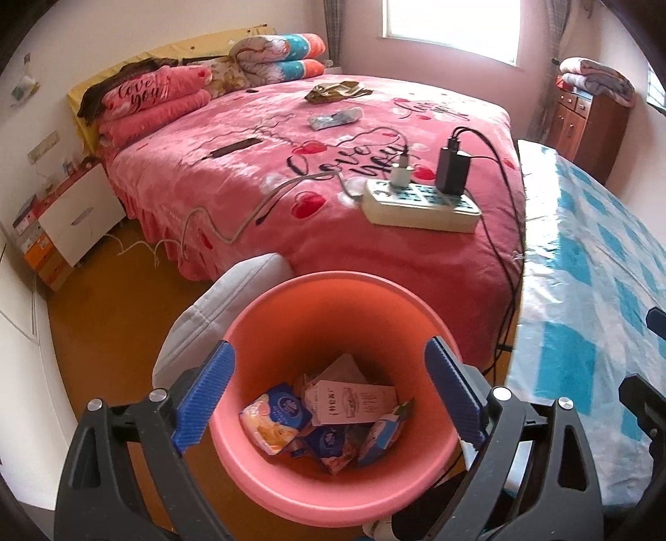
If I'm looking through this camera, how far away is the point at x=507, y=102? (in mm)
1590 millimetres.
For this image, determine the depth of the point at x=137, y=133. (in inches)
34.4 inches.
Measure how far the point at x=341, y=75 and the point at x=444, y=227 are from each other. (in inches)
76.7 inches.
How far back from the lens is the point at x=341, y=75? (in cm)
156.8 centimetres.
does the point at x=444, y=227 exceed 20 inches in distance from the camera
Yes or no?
No.
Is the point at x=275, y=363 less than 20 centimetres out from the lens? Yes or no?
No.
